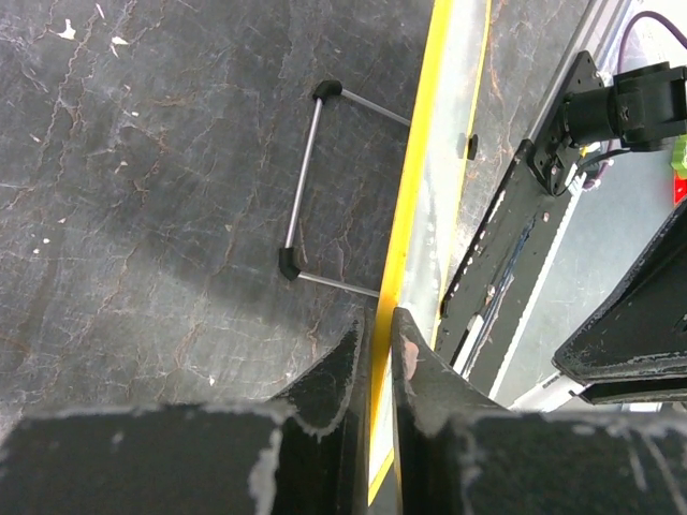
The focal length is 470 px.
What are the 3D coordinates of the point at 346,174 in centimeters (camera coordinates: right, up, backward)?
(0.3, 6.8, -38.3)

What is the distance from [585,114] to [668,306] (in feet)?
1.51

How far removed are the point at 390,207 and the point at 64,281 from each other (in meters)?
0.25

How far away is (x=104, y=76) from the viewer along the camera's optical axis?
286 millimetres

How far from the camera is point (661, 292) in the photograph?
5.59 inches

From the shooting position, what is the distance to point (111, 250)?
0.955ft

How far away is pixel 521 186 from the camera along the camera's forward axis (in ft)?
1.69

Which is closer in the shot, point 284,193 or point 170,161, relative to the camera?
point 170,161

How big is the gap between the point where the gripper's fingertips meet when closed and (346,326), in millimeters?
243

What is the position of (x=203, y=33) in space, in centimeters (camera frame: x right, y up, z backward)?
(-9.2, 14.8, -31.6)

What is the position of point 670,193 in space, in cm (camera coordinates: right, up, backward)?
(57.2, 11.2, -75.8)

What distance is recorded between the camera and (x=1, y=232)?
0.26 meters

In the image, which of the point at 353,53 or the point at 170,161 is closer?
the point at 170,161

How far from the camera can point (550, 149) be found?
533 millimetres

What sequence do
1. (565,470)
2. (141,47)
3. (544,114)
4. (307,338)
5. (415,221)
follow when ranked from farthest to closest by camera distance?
(544,114)
(307,338)
(141,47)
(415,221)
(565,470)

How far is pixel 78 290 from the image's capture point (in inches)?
11.14

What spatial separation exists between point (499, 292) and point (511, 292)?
0.070 feet

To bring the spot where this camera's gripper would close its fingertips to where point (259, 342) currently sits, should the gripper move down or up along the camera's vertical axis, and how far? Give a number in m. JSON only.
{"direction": "down", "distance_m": 0.043}

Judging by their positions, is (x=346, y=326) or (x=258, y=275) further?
(x=346, y=326)

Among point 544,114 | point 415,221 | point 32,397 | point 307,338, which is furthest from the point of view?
point 544,114

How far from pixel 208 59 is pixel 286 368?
0.23 m

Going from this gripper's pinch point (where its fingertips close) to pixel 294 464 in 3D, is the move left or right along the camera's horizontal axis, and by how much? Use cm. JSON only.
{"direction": "left", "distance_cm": 1.6}

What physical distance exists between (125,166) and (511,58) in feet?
1.36

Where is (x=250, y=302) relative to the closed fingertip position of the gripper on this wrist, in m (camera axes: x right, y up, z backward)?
(-0.078, -0.013, -0.192)

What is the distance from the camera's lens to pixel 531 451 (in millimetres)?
31

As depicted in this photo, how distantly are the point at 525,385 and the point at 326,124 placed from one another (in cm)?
38.2

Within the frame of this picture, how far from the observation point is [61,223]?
0.28 meters
